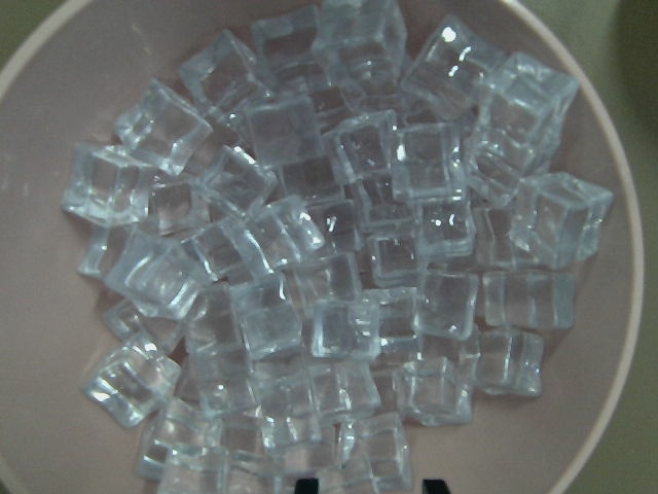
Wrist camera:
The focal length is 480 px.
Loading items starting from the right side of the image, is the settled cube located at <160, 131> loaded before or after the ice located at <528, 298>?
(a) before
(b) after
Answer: b
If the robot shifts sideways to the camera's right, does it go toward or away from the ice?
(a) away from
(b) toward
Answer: b
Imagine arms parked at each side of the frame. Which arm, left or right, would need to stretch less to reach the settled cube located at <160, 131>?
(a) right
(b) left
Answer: b
